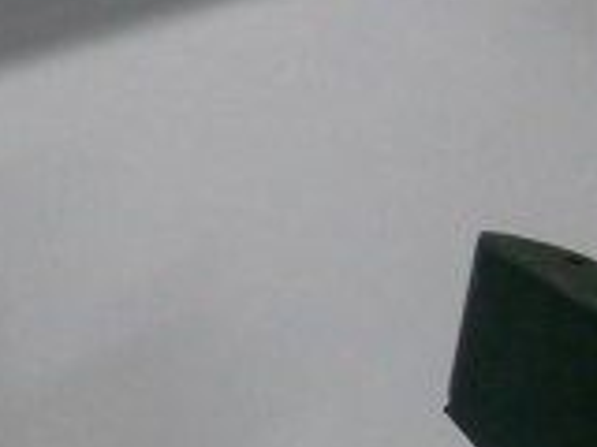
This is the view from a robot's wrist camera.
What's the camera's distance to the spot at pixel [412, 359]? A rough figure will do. ~0.23 metres
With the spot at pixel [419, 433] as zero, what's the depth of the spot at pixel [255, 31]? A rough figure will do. ~0.08 metres
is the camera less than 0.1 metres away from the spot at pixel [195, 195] no
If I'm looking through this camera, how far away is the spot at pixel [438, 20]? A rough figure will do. ~0.33 metres
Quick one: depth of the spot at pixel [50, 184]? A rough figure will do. ~0.22 metres
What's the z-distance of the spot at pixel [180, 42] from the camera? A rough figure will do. ~0.27 metres
